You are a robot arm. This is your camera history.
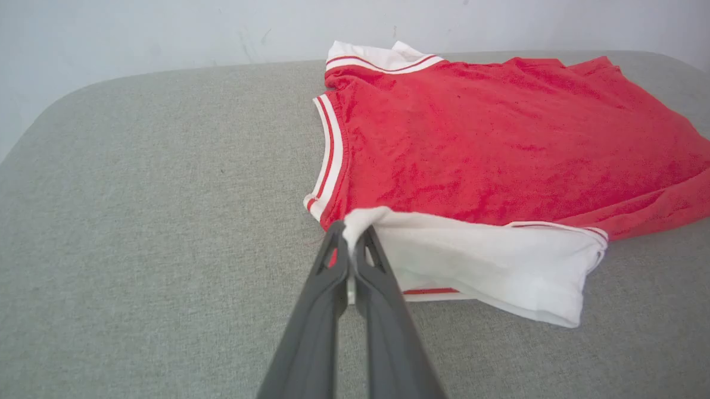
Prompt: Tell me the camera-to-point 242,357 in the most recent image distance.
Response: 17.7 cm

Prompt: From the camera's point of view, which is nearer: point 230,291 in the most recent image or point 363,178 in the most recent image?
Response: point 230,291 in the most recent image

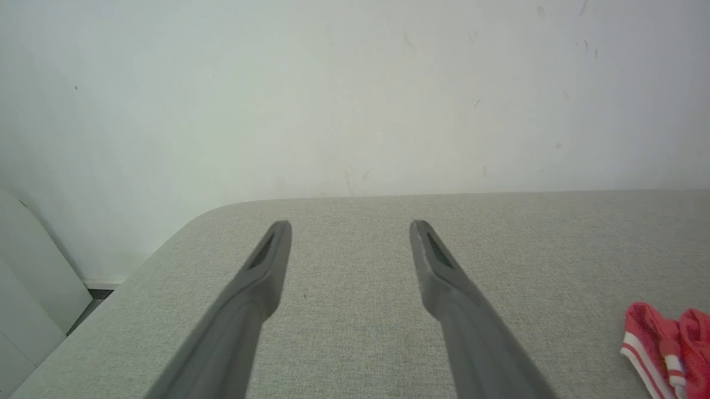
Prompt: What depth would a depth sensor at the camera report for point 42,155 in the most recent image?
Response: 67.2 cm

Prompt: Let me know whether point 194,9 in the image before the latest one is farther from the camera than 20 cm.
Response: yes

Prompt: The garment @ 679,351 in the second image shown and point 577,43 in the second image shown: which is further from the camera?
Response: point 577,43 in the second image shown

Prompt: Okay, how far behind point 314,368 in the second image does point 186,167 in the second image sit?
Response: 42.2 cm

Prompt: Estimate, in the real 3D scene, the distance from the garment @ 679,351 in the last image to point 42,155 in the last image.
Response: 109.0 cm

